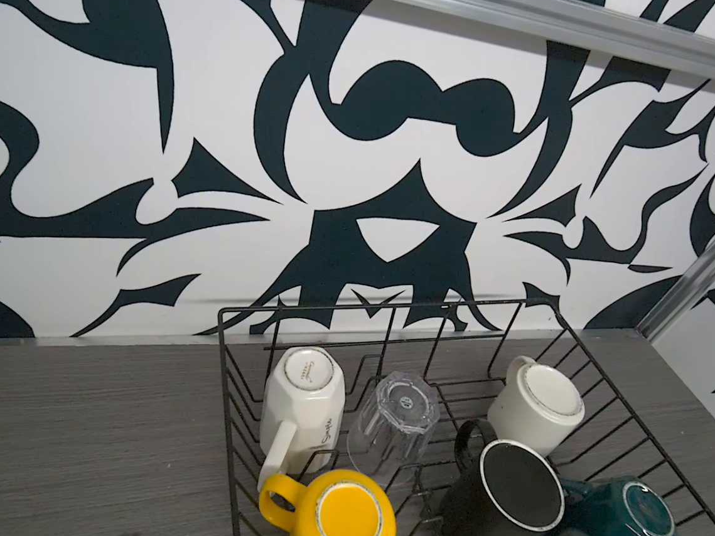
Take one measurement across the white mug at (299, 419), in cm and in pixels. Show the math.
True size ≈ 7.3 cm
Opposite edges: (262, 415), (339, 425)
Size in the image = √((339 − 262)² + (425 − 415)²) = 78 px
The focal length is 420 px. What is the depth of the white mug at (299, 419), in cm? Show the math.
Depth = focal length × true size ÷ size in the image = 420 × 7.3 ÷ 78 = 39.3 cm
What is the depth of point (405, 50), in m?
0.416
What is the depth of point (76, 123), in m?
0.389
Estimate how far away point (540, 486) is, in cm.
37.8
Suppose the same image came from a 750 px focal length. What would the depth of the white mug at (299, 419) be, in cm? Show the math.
Depth = focal length × true size ÷ size in the image = 750 × 7.3 ÷ 78 = 70.2 cm
